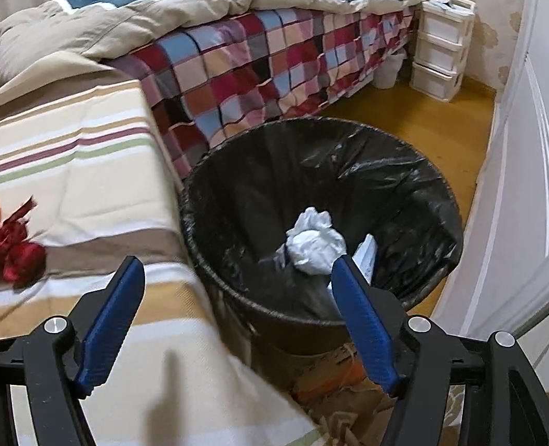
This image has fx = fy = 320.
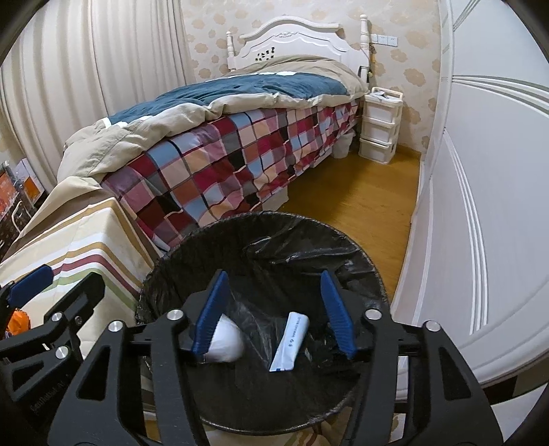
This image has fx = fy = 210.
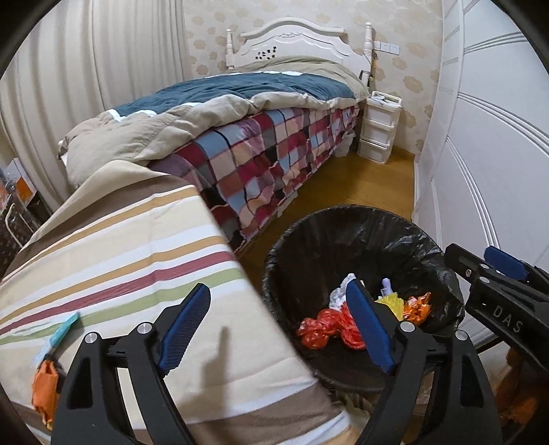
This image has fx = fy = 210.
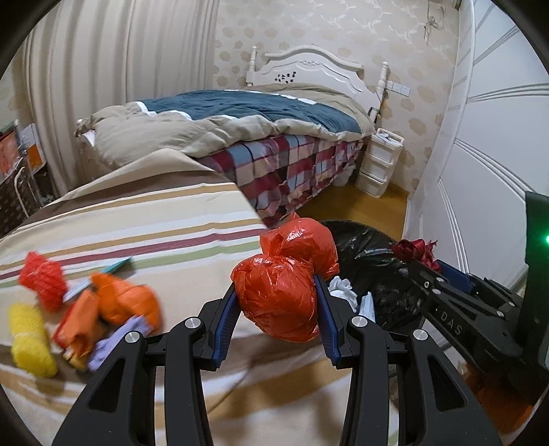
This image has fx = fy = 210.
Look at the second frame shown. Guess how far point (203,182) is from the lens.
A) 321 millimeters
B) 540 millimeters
B
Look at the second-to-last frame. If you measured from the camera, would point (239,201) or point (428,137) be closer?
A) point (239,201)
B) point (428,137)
A
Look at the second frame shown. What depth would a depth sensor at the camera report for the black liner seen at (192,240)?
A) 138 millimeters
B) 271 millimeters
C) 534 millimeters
B
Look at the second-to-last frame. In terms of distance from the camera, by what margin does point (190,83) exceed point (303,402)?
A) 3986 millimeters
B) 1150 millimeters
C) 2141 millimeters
B
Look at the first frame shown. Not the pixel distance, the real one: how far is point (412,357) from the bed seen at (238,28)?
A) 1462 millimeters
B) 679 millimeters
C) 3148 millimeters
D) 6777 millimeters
B
